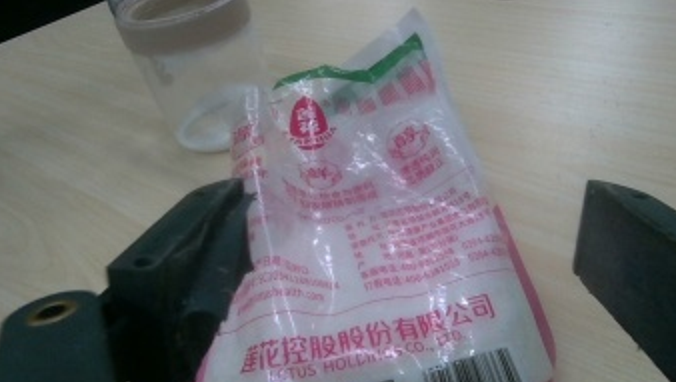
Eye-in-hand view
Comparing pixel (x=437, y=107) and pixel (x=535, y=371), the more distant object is pixel (x=437, y=107).
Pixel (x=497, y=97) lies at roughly 11.9 inches from the camera.
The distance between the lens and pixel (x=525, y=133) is 10.5 inches.
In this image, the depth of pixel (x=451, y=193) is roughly 6.7 inches.
